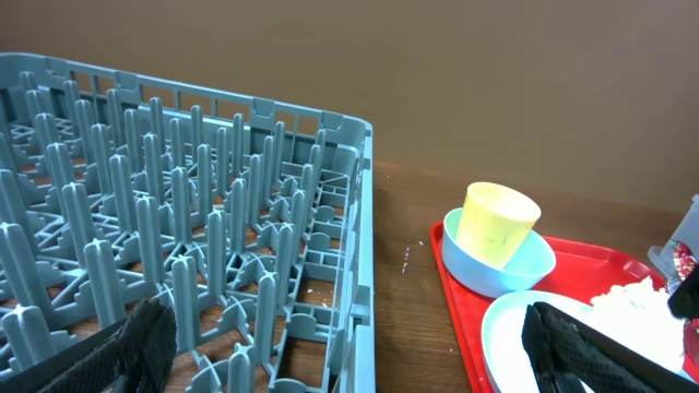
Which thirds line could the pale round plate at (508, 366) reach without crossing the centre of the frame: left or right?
Right.
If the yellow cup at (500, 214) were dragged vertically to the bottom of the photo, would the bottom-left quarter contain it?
No.
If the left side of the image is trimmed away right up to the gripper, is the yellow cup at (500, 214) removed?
No.
